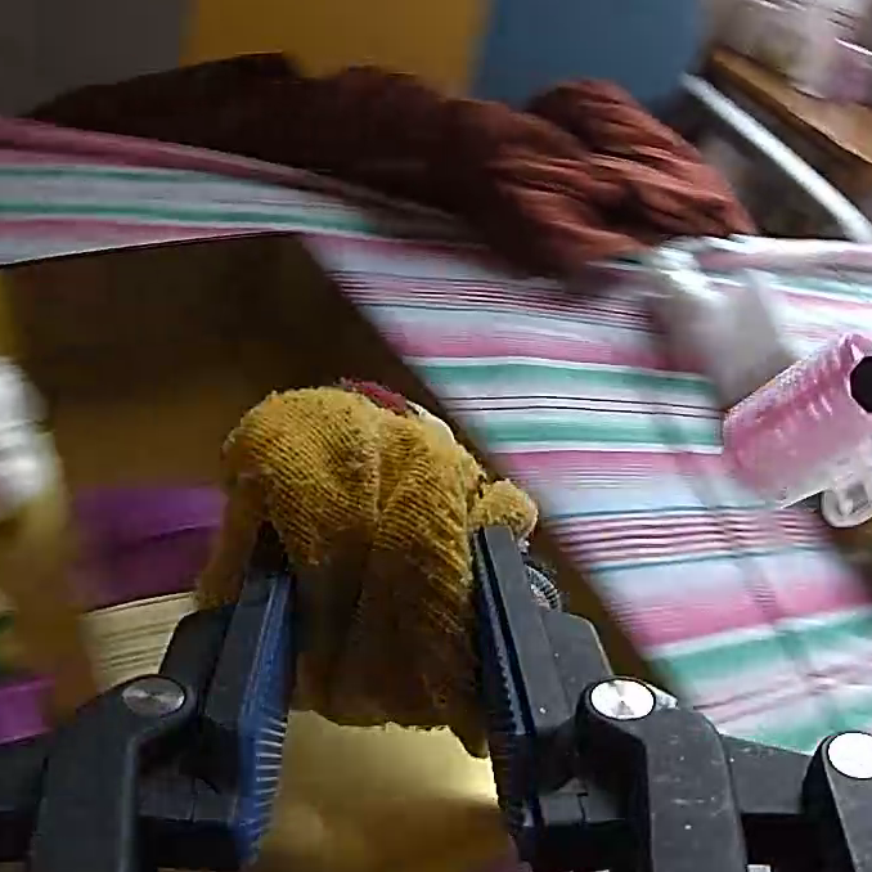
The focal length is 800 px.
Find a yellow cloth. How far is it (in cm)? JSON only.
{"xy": [373, 498], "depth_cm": 11.0}
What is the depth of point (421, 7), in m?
1.003
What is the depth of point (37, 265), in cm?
32.6
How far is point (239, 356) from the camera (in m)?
0.384
